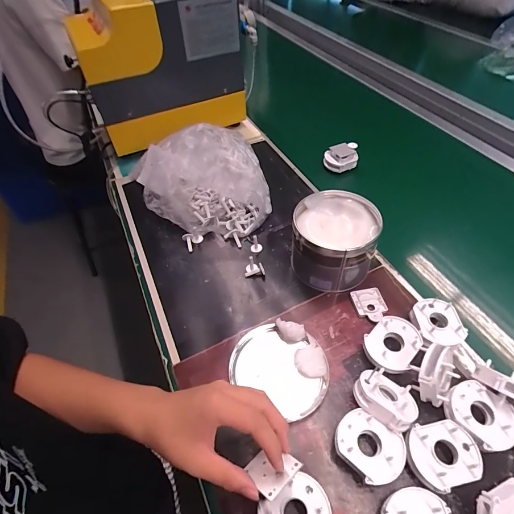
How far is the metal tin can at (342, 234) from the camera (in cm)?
52.2
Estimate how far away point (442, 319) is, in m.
0.439
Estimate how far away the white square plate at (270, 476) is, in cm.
30.6
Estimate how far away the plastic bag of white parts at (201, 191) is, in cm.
63.6
